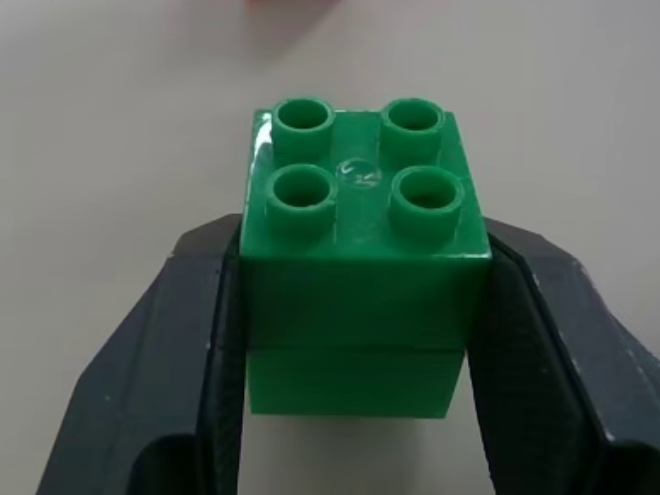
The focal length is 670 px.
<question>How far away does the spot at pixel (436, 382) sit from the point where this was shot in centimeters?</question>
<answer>9.9cm</answer>
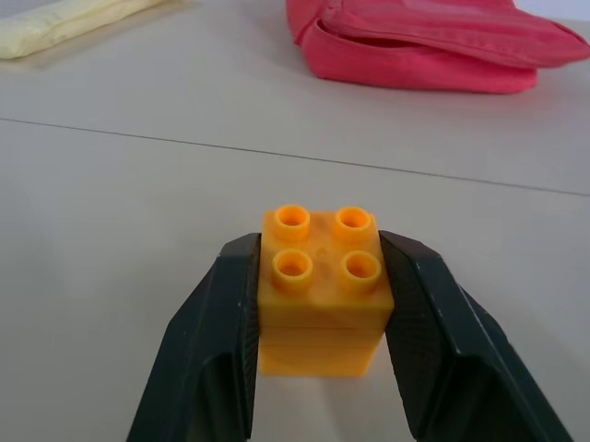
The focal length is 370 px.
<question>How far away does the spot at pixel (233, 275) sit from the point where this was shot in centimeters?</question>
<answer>7.2cm</answer>
